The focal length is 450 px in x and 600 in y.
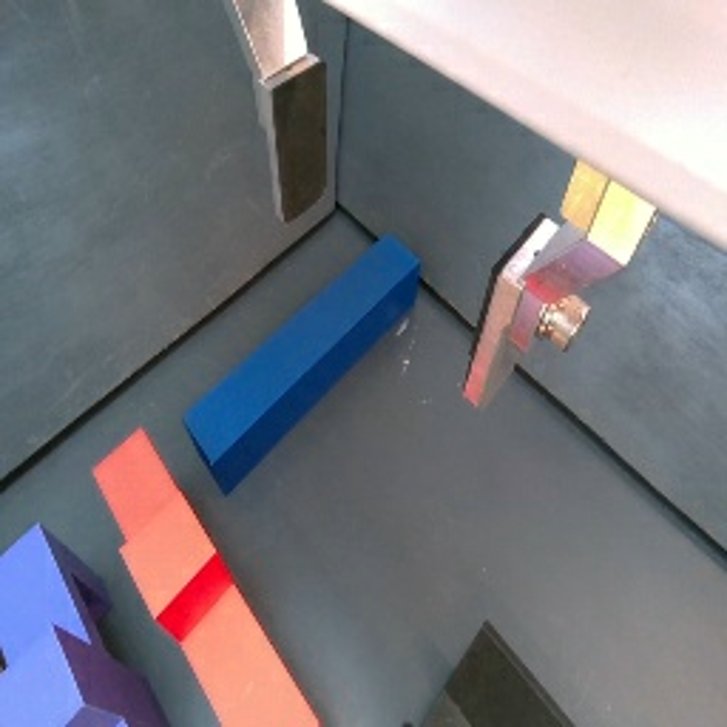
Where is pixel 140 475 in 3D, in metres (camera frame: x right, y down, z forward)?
(-0.116, 0.044, 0.240)

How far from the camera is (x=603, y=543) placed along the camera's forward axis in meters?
0.29

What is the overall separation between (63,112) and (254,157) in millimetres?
140

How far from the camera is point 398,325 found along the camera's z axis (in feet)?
1.24

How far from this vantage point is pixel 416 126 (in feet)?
1.20

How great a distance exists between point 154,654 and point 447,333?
0.886 ft

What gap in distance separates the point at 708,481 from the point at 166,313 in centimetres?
39.6

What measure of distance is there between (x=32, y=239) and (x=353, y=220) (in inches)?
10.34

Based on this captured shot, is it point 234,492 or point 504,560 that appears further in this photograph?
point 234,492

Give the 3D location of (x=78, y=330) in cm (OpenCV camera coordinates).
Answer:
(-20.3, -2.0, 32.3)

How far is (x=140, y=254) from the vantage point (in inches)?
13.39

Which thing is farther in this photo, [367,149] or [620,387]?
[367,149]

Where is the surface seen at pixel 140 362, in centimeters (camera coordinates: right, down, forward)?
(-16.7, -0.3, 34.5)

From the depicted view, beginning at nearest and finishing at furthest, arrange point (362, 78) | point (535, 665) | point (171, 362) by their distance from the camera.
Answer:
point (535, 665) → point (171, 362) → point (362, 78)

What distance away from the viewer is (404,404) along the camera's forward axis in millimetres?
341

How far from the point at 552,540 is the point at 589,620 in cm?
4.0

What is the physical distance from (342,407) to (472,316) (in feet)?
0.40

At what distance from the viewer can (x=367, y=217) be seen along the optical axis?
421mm

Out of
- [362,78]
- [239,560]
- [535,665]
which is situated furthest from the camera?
[362,78]

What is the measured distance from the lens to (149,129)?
33.9 cm

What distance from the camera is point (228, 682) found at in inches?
7.64

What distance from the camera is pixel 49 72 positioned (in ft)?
1.02

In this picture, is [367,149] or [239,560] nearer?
[239,560]
